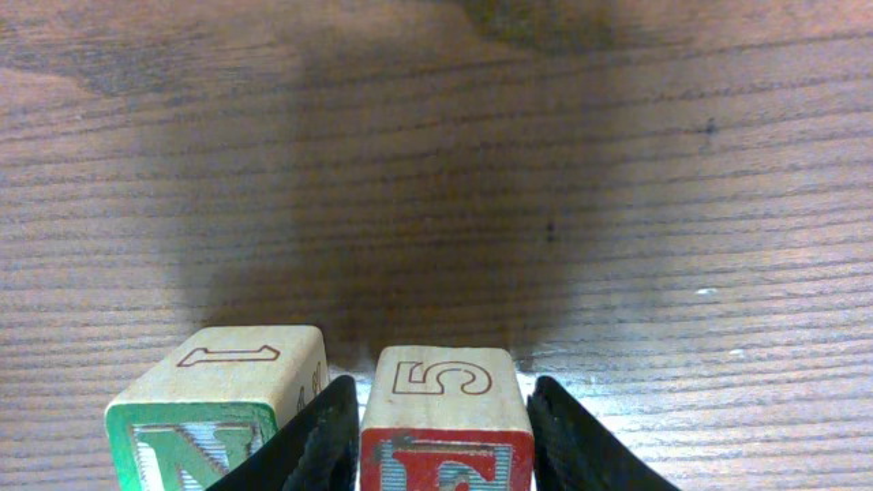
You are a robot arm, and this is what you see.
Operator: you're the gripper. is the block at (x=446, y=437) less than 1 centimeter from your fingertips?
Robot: no
